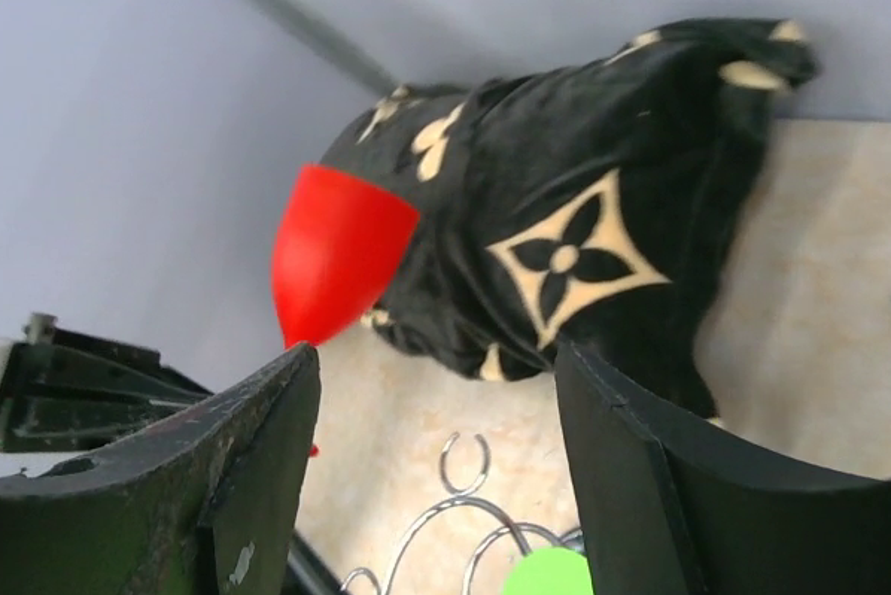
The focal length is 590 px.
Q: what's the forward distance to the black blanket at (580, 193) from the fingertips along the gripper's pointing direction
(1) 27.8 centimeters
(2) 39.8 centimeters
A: 1
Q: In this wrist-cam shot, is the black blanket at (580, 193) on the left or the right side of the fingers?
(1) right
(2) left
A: 1
